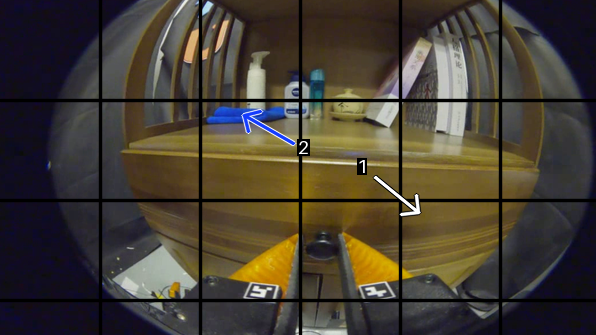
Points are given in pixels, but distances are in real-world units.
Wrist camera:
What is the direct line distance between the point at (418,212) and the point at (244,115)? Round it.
Roughly 34 cm.
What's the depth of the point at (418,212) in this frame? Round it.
Roughly 12 cm.
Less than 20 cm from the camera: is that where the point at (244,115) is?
No.
